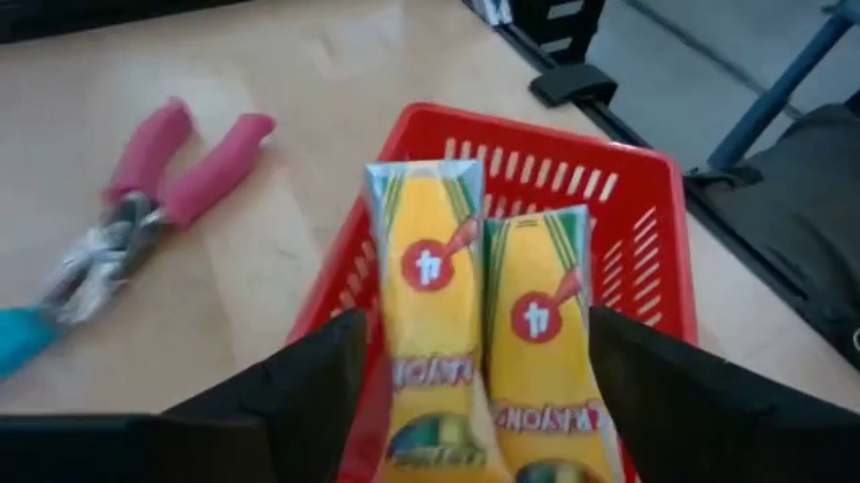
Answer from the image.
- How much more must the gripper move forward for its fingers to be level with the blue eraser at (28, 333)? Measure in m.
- 0.048 m
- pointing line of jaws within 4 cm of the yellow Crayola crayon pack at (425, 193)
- yep
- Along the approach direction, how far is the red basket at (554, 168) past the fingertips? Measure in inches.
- 3.5 in
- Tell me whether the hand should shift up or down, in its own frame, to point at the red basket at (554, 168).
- up
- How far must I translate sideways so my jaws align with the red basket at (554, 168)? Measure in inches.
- 1.6 in right
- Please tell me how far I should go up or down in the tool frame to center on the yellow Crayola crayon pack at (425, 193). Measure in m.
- 0.027 m up
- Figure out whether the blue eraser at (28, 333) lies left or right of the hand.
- left
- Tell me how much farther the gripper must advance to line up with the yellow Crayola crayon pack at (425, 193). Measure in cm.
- 2.5 cm
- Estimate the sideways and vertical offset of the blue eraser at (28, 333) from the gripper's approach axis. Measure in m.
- 0.167 m left; 0.033 m down
